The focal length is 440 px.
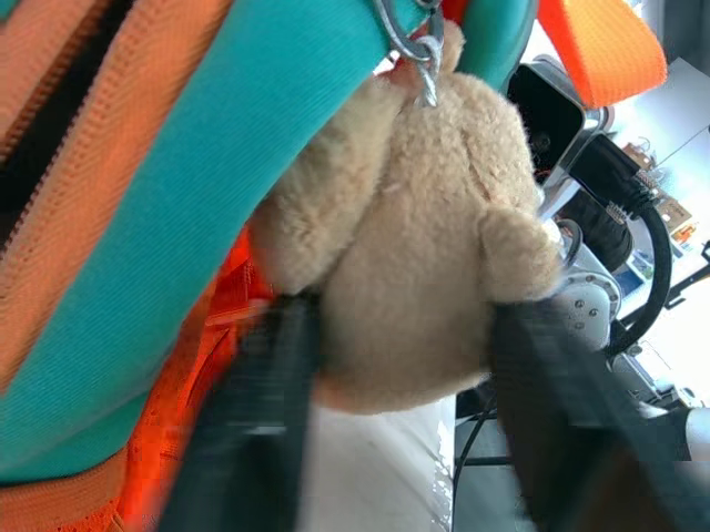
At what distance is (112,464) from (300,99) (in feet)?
0.279

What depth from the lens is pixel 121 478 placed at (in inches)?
3.85

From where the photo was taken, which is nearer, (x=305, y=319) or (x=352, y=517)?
(x=305, y=319)

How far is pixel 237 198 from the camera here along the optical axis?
0.062 meters

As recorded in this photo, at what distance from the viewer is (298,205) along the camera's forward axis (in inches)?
2.89

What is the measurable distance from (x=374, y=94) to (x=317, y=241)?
28 millimetres

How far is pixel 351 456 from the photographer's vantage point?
0.316 m

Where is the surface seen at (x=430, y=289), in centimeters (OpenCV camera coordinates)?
(1.4, 0.4, 8.3)

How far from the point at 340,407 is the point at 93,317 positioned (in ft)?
0.160

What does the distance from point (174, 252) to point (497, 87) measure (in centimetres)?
8.0

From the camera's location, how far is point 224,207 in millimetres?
62

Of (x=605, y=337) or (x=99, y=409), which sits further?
(x=605, y=337)

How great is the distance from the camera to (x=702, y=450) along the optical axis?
0.959ft

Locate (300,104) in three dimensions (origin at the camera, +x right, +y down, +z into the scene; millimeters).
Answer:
(-8, -23, 61)

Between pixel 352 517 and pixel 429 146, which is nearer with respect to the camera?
pixel 429 146

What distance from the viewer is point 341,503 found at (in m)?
0.281

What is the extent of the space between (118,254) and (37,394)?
2.6 cm

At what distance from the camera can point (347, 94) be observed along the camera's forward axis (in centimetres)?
6.4

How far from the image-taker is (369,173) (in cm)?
7.5

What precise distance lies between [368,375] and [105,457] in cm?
5.7

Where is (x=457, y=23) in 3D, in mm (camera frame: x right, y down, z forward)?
(22, -52, 91)
